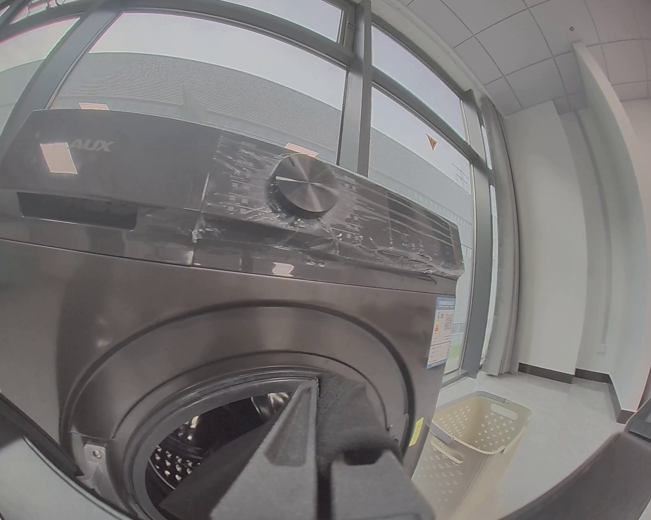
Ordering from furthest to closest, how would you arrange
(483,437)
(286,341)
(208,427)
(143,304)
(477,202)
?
(477,202)
(483,437)
(208,427)
(286,341)
(143,304)

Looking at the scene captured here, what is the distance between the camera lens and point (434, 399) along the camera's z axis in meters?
0.302

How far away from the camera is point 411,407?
272mm

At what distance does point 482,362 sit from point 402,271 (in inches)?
83.01

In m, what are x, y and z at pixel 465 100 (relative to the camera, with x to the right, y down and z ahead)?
(1.571, -1.787, 1.831)

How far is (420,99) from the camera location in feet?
4.418

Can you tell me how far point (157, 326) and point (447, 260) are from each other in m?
0.348

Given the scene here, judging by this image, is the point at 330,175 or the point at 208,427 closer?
the point at 330,175

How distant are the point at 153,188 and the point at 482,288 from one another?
208.9 centimetres

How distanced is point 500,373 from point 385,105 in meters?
2.386

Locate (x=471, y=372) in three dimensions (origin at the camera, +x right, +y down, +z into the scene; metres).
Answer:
(1.245, 0.945, 1.486)

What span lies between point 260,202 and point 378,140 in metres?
1.226

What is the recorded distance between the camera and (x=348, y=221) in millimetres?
208

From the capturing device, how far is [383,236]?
0.229 m

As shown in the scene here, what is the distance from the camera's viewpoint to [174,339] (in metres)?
0.140

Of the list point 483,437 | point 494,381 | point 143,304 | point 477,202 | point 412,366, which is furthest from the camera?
point 477,202

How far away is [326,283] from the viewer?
0.650 feet

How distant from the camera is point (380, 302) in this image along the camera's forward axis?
23.3cm

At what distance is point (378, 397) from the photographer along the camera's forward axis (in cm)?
24.6

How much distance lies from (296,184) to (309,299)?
10.0 centimetres

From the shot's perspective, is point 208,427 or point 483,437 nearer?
point 208,427

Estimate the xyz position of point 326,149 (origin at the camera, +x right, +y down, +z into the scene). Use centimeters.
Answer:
(0.8, -55.4, 101.0)

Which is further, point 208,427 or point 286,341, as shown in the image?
point 208,427
